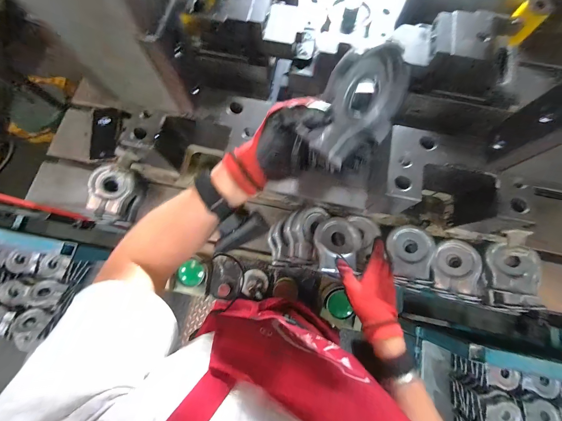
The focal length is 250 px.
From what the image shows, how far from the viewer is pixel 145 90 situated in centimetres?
27.6

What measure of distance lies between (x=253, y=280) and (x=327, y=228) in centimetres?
22.0

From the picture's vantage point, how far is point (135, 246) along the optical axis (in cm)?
29.3

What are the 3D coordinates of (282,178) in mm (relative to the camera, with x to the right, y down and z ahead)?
(1, -41, 314)

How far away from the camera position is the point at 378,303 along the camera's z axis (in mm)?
399

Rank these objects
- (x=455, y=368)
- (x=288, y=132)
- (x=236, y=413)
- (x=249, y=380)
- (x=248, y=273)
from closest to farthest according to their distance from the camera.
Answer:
(x=236, y=413)
(x=249, y=380)
(x=288, y=132)
(x=248, y=273)
(x=455, y=368)

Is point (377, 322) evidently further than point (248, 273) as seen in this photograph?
No

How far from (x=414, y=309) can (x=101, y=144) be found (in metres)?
1.888

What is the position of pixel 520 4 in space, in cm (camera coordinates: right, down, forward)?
(46.6, -40.0, 48.1)

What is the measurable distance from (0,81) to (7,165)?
577 mm

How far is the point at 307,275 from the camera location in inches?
23.59

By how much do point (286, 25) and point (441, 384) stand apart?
3.786 feet

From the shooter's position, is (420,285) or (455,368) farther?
(455,368)

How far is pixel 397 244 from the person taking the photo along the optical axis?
1.782ft

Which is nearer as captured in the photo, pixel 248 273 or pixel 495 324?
pixel 248 273

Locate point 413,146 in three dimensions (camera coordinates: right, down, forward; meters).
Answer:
(0.230, -0.111, 0.429)

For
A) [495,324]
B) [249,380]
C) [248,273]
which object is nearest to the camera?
[249,380]

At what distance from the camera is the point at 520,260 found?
1.716ft

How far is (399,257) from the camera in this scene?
0.533 metres

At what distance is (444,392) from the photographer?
829 millimetres

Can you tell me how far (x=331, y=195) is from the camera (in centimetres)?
52.9

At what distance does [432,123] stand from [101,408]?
63.7 centimetres

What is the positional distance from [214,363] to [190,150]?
45.6cm
